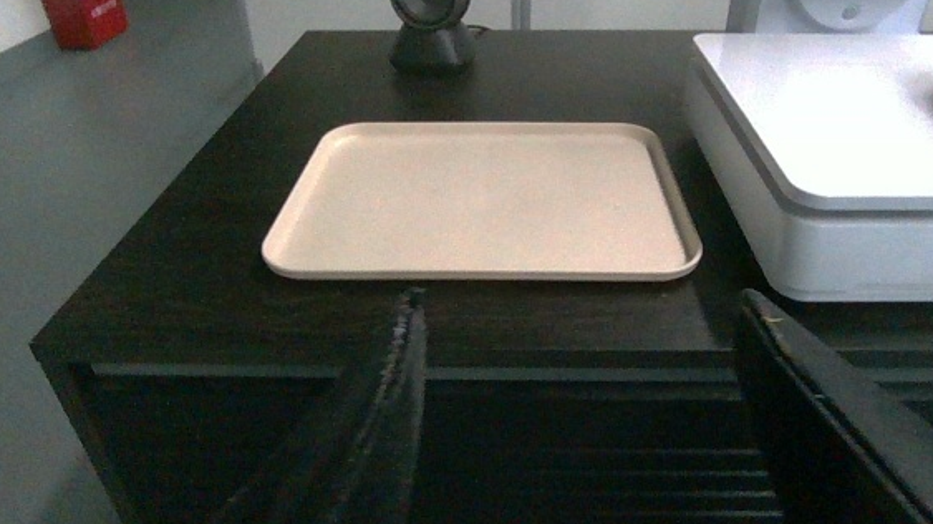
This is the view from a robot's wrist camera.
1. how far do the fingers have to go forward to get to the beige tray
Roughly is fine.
37 centimetres
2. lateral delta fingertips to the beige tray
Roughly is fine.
10 centimetres to the left
